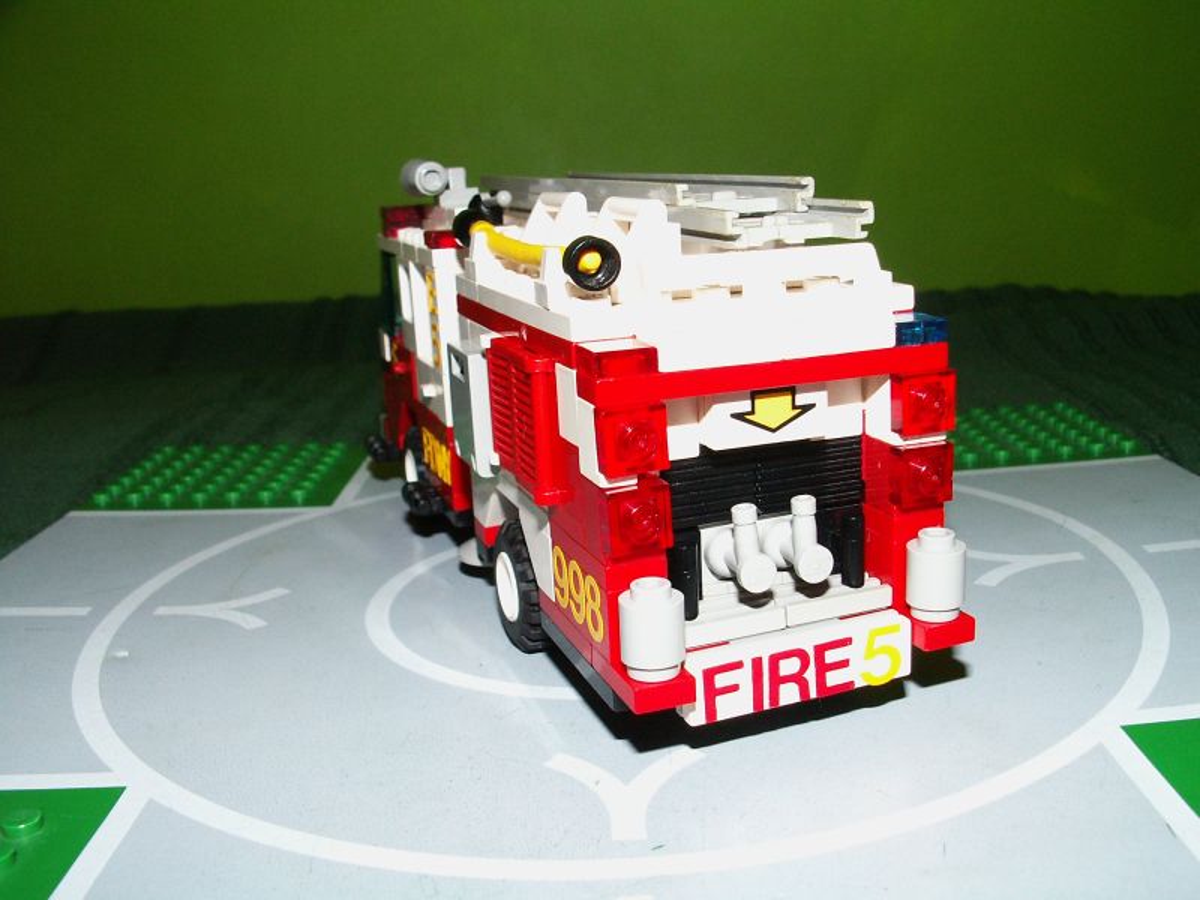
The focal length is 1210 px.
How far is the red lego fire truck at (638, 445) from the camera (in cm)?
22.3
